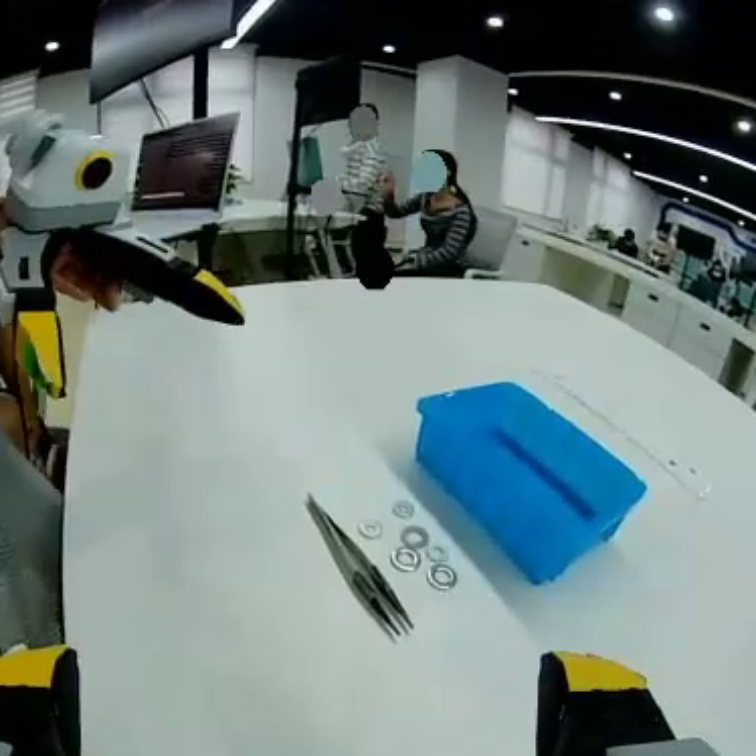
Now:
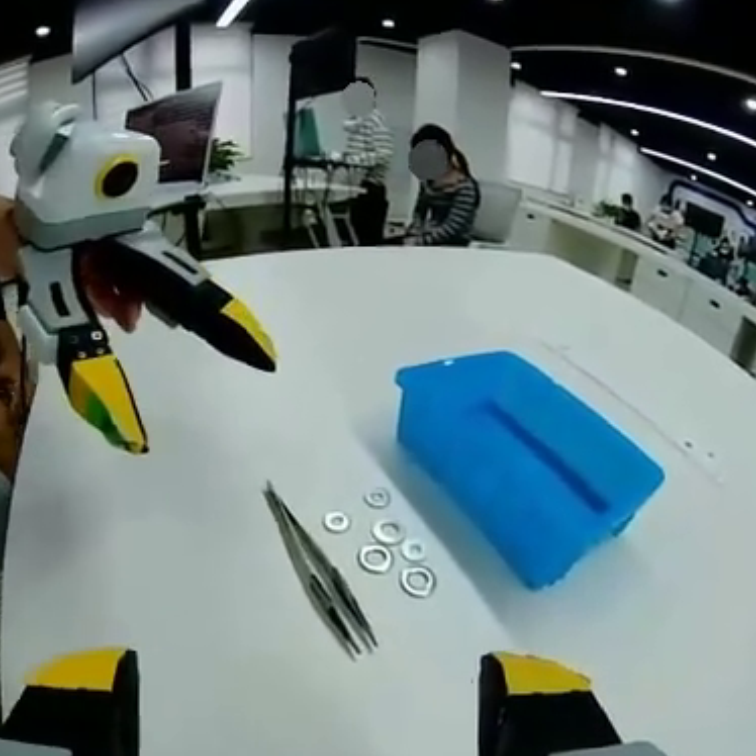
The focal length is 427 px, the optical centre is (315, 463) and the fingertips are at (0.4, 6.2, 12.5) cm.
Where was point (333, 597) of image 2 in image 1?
[374, 589]
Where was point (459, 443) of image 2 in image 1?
[470, 462]
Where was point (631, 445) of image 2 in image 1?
[618, 463]
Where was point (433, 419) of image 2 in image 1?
[448, 441]
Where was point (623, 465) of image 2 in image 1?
[610, 480]
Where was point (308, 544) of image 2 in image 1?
[350, 546]
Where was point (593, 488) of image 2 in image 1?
[583, 499]
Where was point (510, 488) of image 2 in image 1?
[514, 500]
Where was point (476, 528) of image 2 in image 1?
[486, 534]
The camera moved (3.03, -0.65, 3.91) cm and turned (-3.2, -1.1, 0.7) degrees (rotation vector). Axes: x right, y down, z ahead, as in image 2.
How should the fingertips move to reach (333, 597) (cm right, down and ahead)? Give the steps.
In image 1: (374, 589)
Lens distortion: small
Corrected for the turn = (374, 589) rotated by (3.2, 1.1, -0.7) degrees = (383, 563)
Parallax in x = 383 - 333 = 50 px
Pixels from centre = 383 - 315 = 68 px
Depth = (focal length · move right - pixels from centre · move ahead) / parallax = (427 · 3.03 - 68 · 3.91) / 50 = (1293.81 - 265.88) / 50 = 1027.93 / 50 = 20.6 cm
Right of the camera ≈ 0.9 cm
Down from the camera ≈ 6.7 cm
Offset = (right, down, depth) - fingertips = (0.9, 6.7, 20.6) - (0.4, 6.2, 12.5) = (0.5, 0.5, 8.1) cm
Would the fingertips close on that exact spot? no
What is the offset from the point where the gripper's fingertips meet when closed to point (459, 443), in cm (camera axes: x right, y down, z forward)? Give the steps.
In image 1: (470, 462)
Lens distortion: too large to triangulate
Depth ≈ 24.0 cm
Right of the camera ≈ 8.4 cm
Down from the camera ≈ -1.2 cm
Offset = (right, down, depth) - fingertips = (8.4, -1.2, 24.0) - (0.4, 6.2, 12.5) = (8.0, -7.4, 11.5) cm
Would the fingertips close on that exact spot? no
